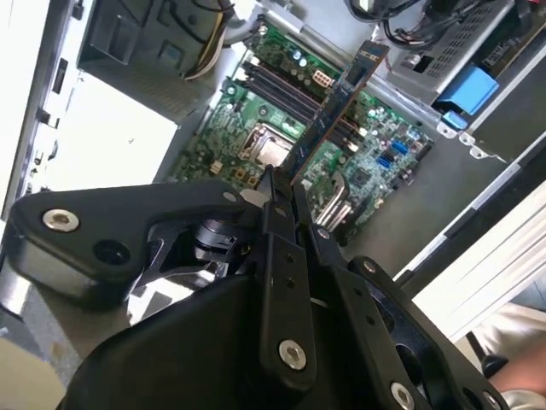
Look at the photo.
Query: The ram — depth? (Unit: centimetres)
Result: 15.5 cm.
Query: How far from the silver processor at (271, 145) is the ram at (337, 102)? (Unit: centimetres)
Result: 26.0 cm.
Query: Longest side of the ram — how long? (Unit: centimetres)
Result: 7.1 cm.
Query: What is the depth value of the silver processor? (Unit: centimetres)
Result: 41.2 cm.
